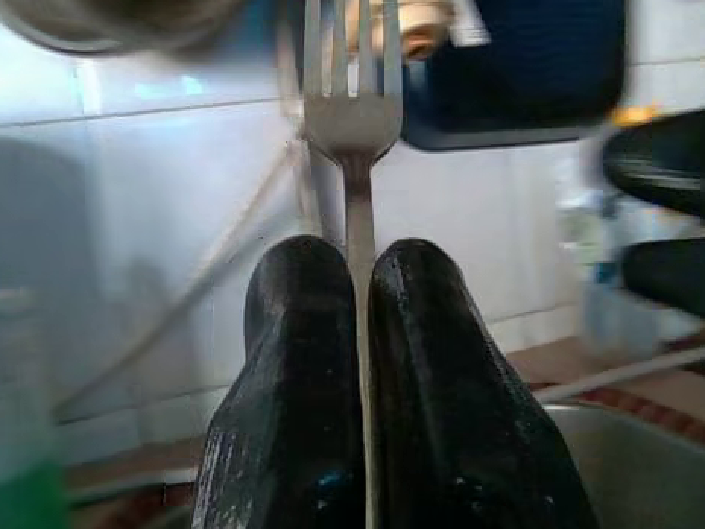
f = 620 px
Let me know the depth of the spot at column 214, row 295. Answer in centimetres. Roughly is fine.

about 50 centimetres

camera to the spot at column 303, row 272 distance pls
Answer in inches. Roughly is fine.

about 4 inches

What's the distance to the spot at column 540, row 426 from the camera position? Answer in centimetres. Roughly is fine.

about 7 centimetres

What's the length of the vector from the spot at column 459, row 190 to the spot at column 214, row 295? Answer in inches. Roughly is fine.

about 10 inches

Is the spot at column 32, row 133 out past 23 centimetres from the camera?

yep

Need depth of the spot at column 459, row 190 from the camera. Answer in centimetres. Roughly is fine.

about 59 centimetres

